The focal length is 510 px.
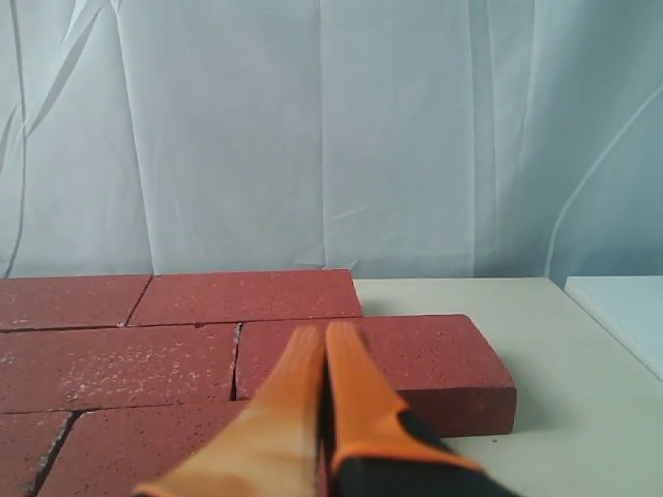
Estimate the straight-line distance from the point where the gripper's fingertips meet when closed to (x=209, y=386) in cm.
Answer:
33.1

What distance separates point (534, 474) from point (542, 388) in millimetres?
117

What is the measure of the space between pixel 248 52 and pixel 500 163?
1.221 ft

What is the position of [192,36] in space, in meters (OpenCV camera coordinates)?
(-0.172, -0.236, 0.639)

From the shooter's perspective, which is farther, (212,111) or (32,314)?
(212,111)

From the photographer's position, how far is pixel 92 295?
0.56 meters

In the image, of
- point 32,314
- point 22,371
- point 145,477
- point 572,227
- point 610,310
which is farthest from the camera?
point 572,227

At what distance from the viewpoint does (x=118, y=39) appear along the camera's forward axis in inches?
25.08

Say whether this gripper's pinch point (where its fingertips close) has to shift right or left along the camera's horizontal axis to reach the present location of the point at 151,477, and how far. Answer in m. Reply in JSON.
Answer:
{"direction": "left", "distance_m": 0.115}

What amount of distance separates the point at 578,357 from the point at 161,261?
1.816 ft

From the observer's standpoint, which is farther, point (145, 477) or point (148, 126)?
point (148, 126)

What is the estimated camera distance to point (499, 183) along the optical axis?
724 mm

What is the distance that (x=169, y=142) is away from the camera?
68.3 cm

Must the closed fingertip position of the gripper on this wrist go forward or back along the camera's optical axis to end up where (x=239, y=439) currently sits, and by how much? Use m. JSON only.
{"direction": "back", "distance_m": 0.049}

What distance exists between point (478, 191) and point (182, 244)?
0.43 m

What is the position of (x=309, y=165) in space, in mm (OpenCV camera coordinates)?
(-29, -84, 702)

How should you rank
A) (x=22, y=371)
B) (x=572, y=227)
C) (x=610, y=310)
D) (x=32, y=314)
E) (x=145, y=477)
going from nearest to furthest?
(x=145, y=477) → (x=22, y=371) → (x=32, y=314) → (x=610, y=310) → (x=572, y=227)

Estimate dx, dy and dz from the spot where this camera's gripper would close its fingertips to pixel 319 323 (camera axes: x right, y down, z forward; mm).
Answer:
(-11, 67, 396)

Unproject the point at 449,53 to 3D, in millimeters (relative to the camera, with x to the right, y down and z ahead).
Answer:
(152, -223, 660)

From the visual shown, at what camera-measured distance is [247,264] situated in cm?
75.0

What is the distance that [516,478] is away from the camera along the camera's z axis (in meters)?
0.40

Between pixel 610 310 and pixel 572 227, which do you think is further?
pixel 572 227

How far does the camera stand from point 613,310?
0.63 metres

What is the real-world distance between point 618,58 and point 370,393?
0.74 m

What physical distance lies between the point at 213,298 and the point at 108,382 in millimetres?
154

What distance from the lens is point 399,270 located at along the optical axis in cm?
76.3

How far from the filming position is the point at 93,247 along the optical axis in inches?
28.78
